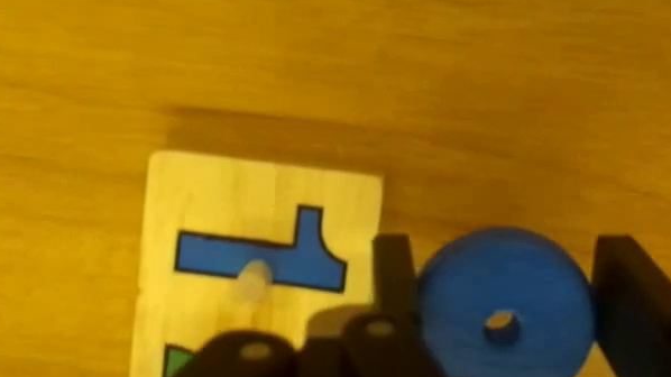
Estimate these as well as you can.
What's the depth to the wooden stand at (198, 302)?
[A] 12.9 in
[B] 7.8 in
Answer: [B] 7.8 in
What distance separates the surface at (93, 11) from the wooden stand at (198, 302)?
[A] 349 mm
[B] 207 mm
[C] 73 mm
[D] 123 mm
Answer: [C] 73 mm
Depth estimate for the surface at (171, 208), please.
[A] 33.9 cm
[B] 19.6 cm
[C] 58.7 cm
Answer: [B] 19.6 cm
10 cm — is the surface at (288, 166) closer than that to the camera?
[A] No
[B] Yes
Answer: [A] No
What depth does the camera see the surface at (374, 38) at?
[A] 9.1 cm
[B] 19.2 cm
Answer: [B] 19.2 cm
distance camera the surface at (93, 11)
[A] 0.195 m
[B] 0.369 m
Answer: [A] 0.195 m
